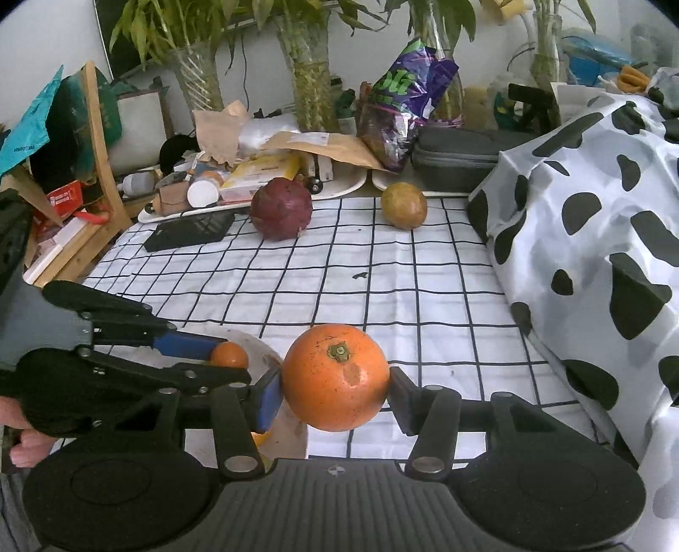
**Where in the image can you see the cow-print cloth?**
595,221

**Point to a plate, then give the depth in meters.**
259,345, 0.231 meters

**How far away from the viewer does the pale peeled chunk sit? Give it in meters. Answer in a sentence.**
I don't see a pale peeled chunk.

**How far does the purple bag lie from the point of view of this shot? Give it in meters. Tell me briefly.**
Around 0.414 meters.

**From where this photo was taken, how far away is the grey case? Give it in meters. Tell me briefly.**
About 0.361 meters from the camera.

